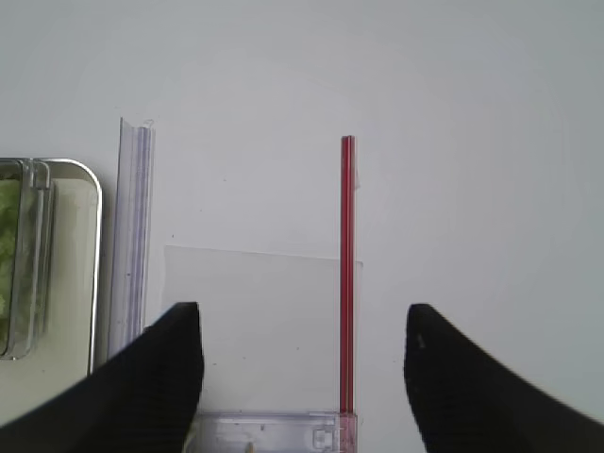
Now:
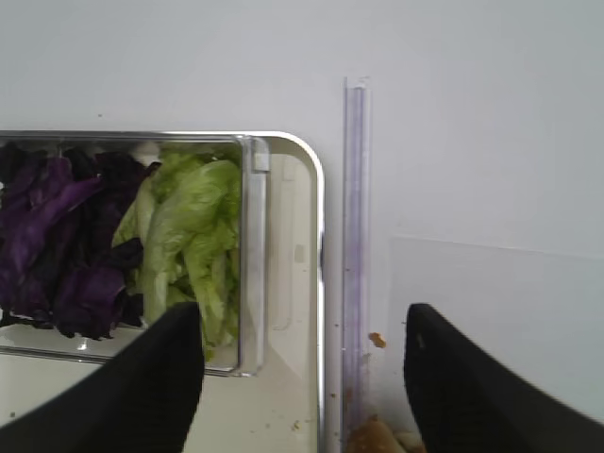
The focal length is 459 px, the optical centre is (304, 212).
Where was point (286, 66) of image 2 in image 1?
[84, 108]
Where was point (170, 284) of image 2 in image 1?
out of view
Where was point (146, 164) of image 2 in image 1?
out of view
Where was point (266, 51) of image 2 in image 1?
[67, 95]
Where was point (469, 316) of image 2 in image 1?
[225, 308]
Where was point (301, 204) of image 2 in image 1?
[91, 219]
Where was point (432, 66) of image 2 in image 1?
[200, 115]
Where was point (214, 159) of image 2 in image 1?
[3, 178]
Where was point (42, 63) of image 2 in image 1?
out of view
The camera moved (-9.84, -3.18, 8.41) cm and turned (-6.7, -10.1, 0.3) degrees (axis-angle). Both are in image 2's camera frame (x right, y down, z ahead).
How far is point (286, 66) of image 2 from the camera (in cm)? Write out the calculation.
Match in image 1: (84, 108)
Lens distortion: small
With the camera's turn undone = (84, 108) rotated by (6.7, 10.1, -0.3) degrees = (171, 60)
Shift in x = 171 - 286 = -115 px
Pixels from centre = 171 - 304 = -133 px
Depth = (focal length * move right - pixels from centre * move ahead) / shift = (459 * (-9.84) - (-133) * 8.41) / (-115) = (-4516.56 - (-1118.53)) / (-115) = -3398.03 / (-115) = 29.5 cm
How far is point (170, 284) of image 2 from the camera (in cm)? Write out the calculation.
Match in image 1: out of view, so can't triangulate
Estimated depth ~ 28.2 cm
